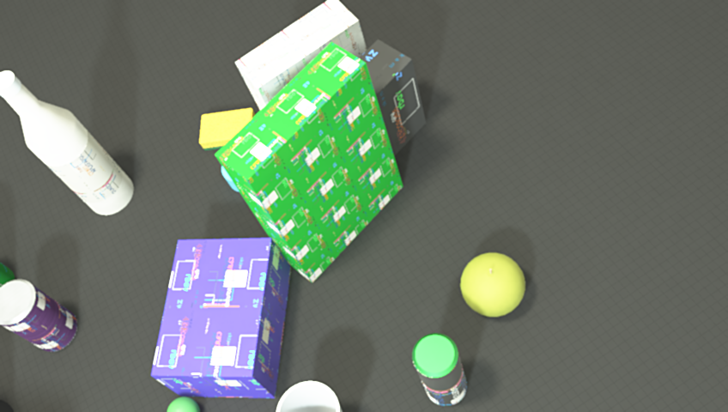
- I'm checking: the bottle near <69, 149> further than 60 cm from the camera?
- Yep
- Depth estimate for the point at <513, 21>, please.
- Approximately 129.3 cm.
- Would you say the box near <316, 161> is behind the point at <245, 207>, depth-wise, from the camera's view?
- Nope
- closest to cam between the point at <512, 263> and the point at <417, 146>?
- Pretty sure it's the point at <512, 263>.
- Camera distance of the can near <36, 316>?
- It's roughly 108.0 cm from the lens.
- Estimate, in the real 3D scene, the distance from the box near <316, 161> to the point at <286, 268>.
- Straight line: 22.3 cm.
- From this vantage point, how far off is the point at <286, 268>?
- Maybe 113.1 cm.
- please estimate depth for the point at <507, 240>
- Its depth is about 110.9 cm.
